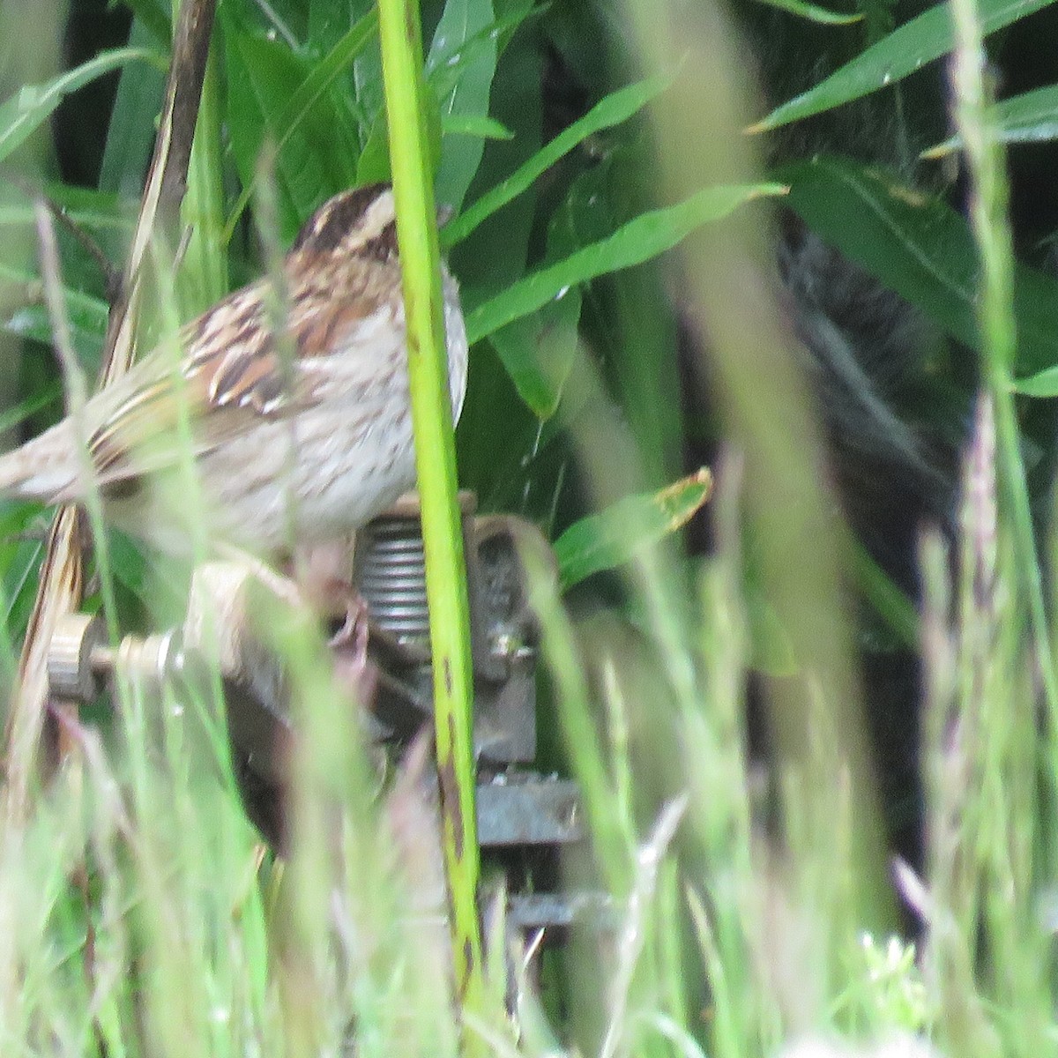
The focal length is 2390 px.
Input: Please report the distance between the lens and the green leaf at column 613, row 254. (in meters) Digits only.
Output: 0.534
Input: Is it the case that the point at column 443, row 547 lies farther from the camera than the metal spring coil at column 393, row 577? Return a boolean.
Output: false
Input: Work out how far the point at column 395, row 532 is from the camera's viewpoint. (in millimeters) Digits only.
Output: 560
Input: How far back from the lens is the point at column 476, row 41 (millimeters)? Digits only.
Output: 567
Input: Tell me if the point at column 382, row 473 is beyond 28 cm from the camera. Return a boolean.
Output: true
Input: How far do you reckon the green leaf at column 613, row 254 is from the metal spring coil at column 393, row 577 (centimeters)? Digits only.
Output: 8.9
